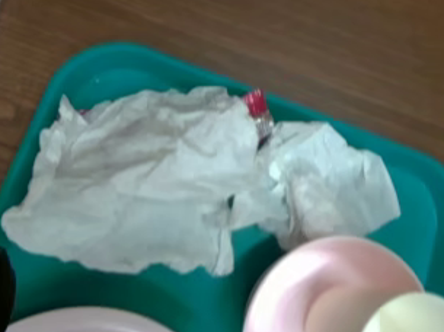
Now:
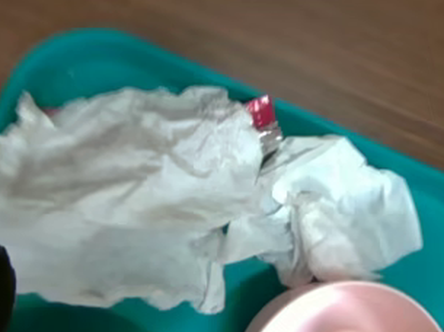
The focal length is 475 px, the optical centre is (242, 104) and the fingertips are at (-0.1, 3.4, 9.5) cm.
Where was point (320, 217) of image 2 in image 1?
[310, 189]
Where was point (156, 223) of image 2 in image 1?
[174, 194]
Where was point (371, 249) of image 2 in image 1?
[356, 216]
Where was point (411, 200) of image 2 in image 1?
[387, 174]
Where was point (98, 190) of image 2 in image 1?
[126, 168]
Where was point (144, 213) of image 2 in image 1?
[164, 186]
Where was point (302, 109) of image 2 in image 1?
[291, 102]
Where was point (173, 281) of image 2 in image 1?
[190, 248]
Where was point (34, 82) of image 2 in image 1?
[68, 88]
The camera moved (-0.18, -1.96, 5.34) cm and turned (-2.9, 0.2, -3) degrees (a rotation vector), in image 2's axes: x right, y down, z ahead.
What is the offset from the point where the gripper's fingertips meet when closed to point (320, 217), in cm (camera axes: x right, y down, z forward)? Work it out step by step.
In image 1: (310, 189)
Lens distortion: small
Corrected for the turn = (310, 189) rotated by (2.9, -0.2, 3) degrees = (304, 168)
Disparity in y = 168 - 217 = -49 px
Pixels from centre = 168 - 104 = 64 px
Depth = (focal length × move down - pixels from centre × move ahead) / disparity = (475 × (-1.96) - 64 × 5.34) / (-49) = (-931 - 341.76) / (-49) = -1272.76 / (-49) = 26.0 cm
Right of the camera = (x - centre x) × depth / focal length = (320 - 242) × 26.0 / 475 = 4.3 cm
Down from the camera = (y - centre y) × depth / focal length = (217 - 104) × 26.0 / 475 = 6.2 cm
From the fingertips = (right, down, depth) - fingertips = (4.3, 6.2, 26.0) - (-0.1, 3.4, 9.5) = (4.4, 2.8, 16.5) cm
Would closing now pinch that exact spot? no
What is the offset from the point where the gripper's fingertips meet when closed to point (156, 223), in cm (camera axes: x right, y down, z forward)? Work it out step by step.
In image 1: (174, 194)
Lens distortion: small
Corrected for the turn = (174, 194) rotated by (2.9, -0.2, 3) degrees = (169, 166)
Disparity in y = 166 - 223 = -57 px
Pixels from centre = 166 - 104 = 62 px
Depth = (focal length × move down - pixels from centre × move ahead) / disparity = (475 × (-1.96) - 62 × 5.34) / (-57) = (-931 - 331.08) / (-57) = -1262.08 / (-57) = 22.1 cm
Right of the camera = (x - centre x) × depth / focal length = (156 - 242) × 22.1 / 475 = -4.0 cm
Down from the camera = (y - centre y) × depth / focal length = (223 - 104) × 22.1 / 475 = 5.5 cm
From the fingertips = (right, down, depth) - fingertips = (-4.0, 5.5, 22.1) - (-0.1, 3.4, 9.5) = (-3.9, 2.1, 12.6) cm
Would closing now pinch that exact spot? no
